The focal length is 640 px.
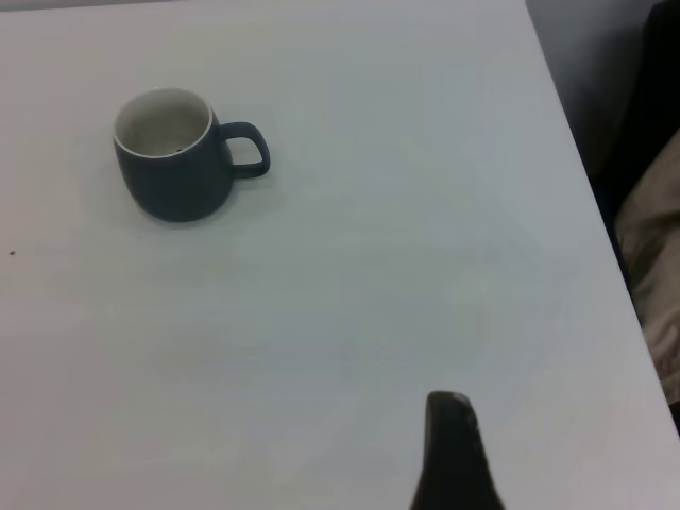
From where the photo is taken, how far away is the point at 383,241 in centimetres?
55.6

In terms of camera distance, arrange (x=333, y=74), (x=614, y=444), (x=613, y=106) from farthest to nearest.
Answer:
1. (x=613, y=106)
2. (x=333, y=74)
3. (x=614, y=444)

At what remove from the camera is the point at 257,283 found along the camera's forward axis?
53.7cm

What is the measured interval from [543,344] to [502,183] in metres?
0.16

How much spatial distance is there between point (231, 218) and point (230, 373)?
0.484 feet

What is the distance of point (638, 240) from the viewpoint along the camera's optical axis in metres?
0.82

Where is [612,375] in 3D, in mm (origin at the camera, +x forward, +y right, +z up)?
(485, 207, -86)

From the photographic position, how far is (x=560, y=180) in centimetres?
58.7

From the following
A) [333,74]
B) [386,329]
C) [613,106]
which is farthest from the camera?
[613,106]

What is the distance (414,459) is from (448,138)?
0.31 metres

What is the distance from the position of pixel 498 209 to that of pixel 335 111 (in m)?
0.19

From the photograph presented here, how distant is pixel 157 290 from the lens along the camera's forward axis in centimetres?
53.6

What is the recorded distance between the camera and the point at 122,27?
28.21 inches

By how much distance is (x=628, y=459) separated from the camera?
45.2cm

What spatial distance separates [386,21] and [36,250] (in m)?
0.43

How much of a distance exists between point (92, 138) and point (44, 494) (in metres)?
0.33

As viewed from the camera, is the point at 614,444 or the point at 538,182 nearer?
the point at 614,444

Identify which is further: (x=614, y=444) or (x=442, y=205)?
(x=442, y=205)

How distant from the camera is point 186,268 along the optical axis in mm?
547

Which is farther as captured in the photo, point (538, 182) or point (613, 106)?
point (613, 106)

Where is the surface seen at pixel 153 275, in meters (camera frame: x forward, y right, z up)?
(0.544, -0.151, -0.013)

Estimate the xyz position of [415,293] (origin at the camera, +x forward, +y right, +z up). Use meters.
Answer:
(0.527, 0.067, -0.027)

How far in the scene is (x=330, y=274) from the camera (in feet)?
1.77
